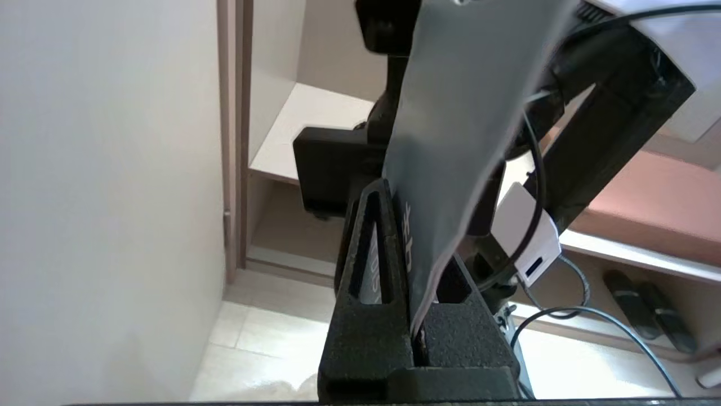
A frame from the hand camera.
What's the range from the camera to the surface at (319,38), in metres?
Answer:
1.096 metres, roughly.
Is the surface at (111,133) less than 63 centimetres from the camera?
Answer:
yes
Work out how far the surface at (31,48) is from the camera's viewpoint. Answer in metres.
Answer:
Somewhere near 0.280 metres.
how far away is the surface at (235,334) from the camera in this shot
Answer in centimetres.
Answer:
Close to 103.3 centimetres.
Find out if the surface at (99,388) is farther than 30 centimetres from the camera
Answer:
yes
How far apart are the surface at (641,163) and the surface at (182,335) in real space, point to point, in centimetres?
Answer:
It comes to 156.4 centimetres.
